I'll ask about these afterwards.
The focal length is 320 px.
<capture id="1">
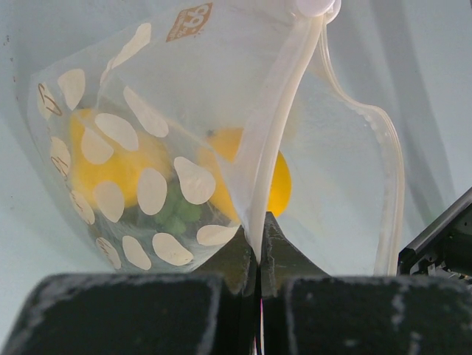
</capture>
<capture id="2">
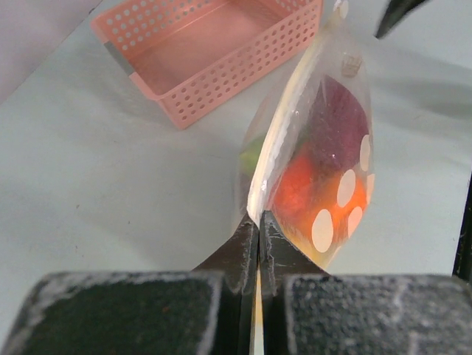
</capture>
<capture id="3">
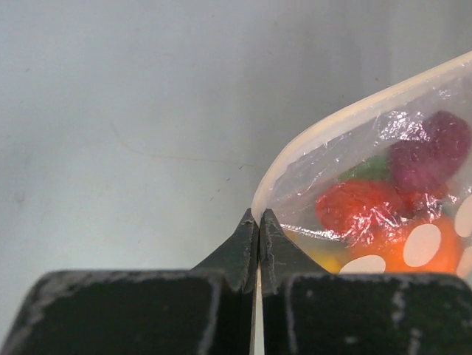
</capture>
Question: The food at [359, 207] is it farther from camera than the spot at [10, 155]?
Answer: no

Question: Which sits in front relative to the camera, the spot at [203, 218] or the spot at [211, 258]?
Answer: spot at [211, 258]

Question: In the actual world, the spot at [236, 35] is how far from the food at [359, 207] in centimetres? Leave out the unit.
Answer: 27.8

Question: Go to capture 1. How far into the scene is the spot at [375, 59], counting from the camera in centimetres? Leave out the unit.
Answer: 41.7

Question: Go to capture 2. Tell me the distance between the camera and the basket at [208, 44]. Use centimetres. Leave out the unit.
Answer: 53.7

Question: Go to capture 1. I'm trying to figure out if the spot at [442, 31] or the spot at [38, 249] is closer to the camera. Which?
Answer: spot at [38, 249]

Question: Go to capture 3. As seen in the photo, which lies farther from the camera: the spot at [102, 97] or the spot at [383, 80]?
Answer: spot at [383, 80]

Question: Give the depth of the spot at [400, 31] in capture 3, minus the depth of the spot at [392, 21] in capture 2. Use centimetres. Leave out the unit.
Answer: 15.1

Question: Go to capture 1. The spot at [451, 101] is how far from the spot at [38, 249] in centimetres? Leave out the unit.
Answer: 58.2

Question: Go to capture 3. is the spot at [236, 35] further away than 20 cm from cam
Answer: yes

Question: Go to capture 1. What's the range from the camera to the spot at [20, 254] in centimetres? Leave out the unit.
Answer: 27.9

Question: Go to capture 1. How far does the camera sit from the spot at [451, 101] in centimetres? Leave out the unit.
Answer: 48.1

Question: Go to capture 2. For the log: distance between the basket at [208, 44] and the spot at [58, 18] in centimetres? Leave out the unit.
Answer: 30.4

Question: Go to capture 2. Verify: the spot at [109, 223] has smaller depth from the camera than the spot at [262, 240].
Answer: no

